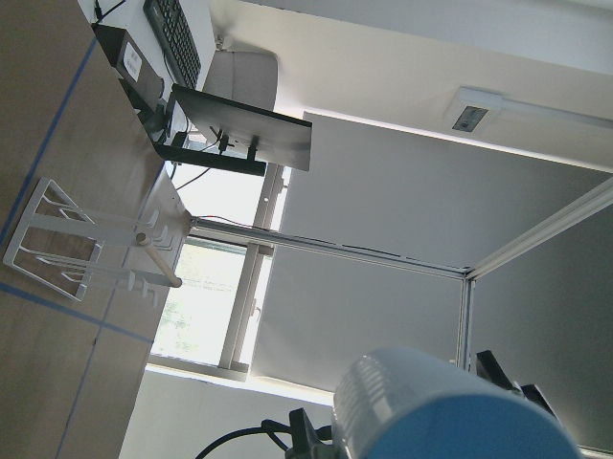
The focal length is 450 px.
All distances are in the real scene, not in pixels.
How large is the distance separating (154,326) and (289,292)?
1.326 metres

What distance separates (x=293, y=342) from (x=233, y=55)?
1617 mm

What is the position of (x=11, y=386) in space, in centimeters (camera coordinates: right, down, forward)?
(-43.8, 22.9, 65.5)

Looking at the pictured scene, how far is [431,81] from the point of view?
2.446 m

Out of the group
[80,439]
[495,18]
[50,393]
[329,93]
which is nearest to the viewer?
[50,393]

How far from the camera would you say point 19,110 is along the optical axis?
561 millimetres

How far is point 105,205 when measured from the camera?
33.05 inches

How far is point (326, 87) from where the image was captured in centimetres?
266.6

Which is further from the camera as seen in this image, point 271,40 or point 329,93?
point 329,93

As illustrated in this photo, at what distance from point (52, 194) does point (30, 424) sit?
1.263 feet

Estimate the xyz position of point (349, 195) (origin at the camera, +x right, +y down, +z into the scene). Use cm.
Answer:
(26.4, -22.9, 279.1)

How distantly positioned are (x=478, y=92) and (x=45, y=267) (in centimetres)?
236.4

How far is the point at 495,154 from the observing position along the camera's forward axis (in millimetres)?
2901

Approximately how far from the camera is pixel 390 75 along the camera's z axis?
2454 mm

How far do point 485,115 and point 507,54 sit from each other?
16.56 inches

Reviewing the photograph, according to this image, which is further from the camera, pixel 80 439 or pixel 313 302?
pixel 313 302

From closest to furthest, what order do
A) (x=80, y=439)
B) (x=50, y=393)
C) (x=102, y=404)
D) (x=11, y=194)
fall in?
1. (x=11, y=194)
2. (x=50, y=393)
3. (x=80, y=439)
4. (x=102, y=404)

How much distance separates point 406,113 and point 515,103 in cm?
61.5

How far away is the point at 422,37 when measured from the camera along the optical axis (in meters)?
2.157

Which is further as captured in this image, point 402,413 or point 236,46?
point 236,46

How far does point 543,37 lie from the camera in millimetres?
2186

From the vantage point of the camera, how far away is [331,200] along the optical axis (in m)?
2.778

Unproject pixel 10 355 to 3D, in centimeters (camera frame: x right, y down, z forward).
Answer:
(-42.9, 17.8, 64.0)
